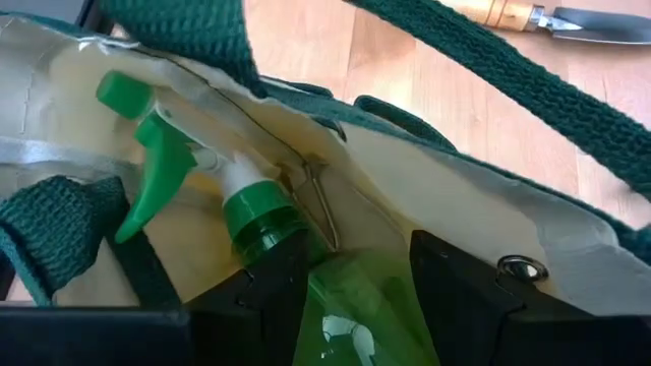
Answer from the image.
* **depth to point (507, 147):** 0.200 metres
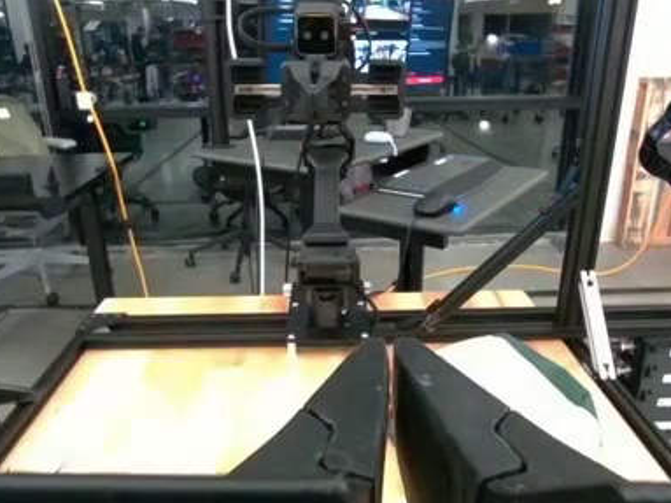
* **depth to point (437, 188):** 1.396 metres
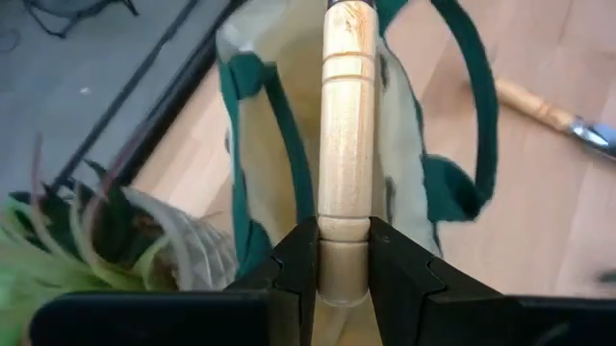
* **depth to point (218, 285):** 0.169 metres
